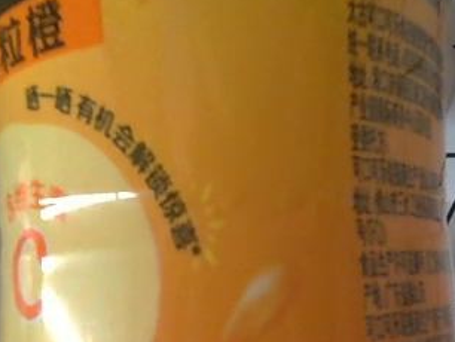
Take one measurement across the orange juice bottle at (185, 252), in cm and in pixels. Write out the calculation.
True span ~ 4.9 cm
Edges: (0, 263), (447, 237)
Span in pixels = sqrt((447 - 0)**2 + (263 - 237)**2) = 448 px
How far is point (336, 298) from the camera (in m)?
0.054
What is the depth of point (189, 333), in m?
0.052
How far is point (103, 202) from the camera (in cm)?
5.4
